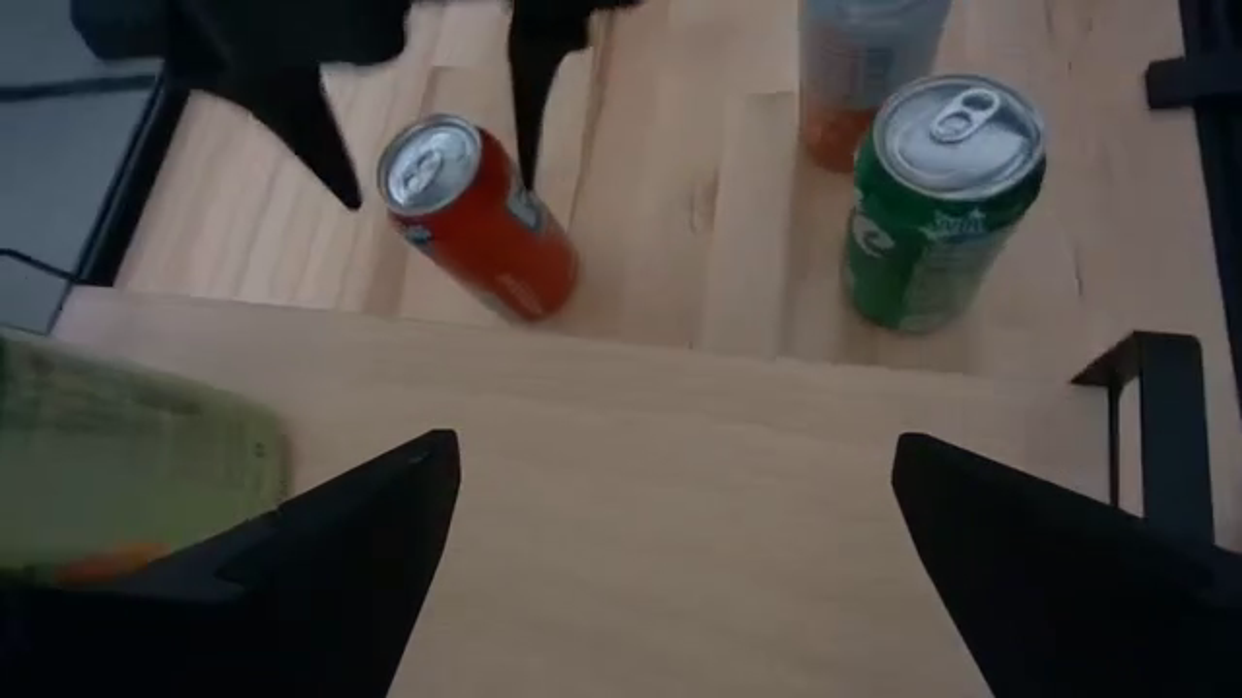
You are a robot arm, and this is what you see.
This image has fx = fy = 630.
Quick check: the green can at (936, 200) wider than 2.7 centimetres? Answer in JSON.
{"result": true}
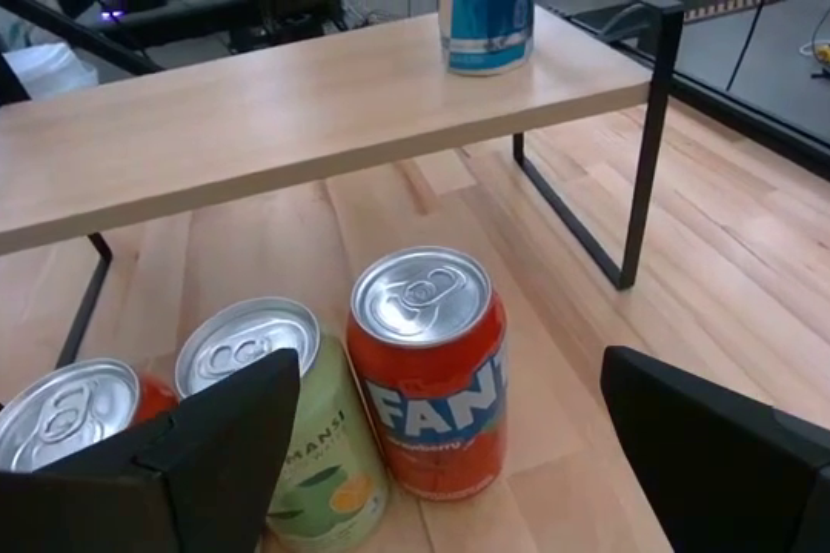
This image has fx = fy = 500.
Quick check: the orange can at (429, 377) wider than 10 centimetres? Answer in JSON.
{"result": false}
